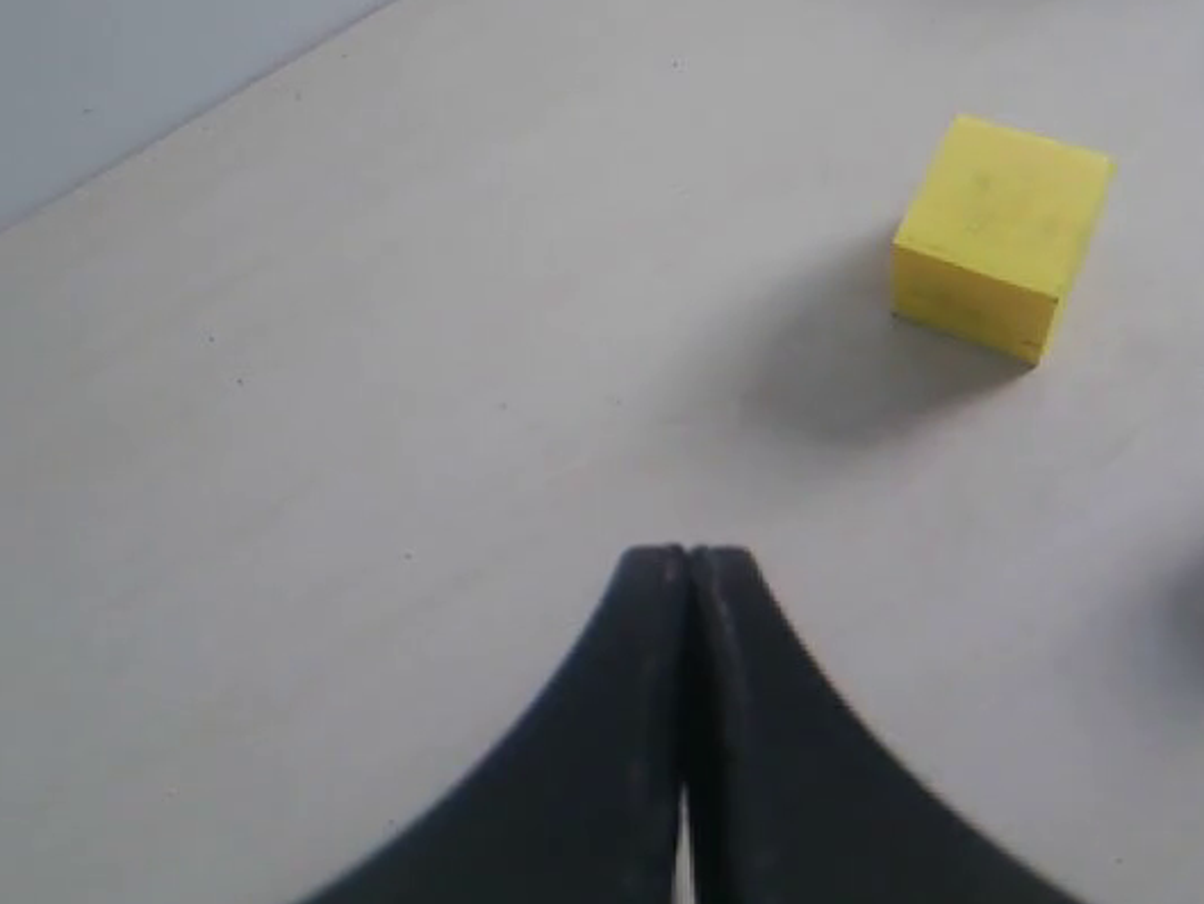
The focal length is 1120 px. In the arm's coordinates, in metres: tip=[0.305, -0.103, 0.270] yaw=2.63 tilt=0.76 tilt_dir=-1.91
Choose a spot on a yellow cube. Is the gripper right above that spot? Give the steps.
Yellow cube: pixel (991, 244)
Where the gripper would land: (824, 743)
Gap right in the picture: about 0.067 m
Gap up in the picture: about 0.160 m
Picture right, in the arm's axes = (cos(yaw), sin(yaw)) = (cos(2.63), sin(2.63)) = (-0.872, 0.490)
Picture up, in the arm's axes = (-sin(yaw), cos(yaw)) = (-0.490, -0.872)
Move = gap right * picture right + gap up * picture up = 0.067 * (-0.872, 0.490) + 0.160 * (-0.490, -0.872) = (-0.137, -0.107) m
Goal = tip + move = (0.305, -0.103) + (-0.137, -0.107) = (0.168, -0.210) m
Length of the move = sqrt((-0.137)^2 + (-0.107)^2) = 0.174 m
Lined up (within 0.02 m)? 0.174 >= 0.02, so no
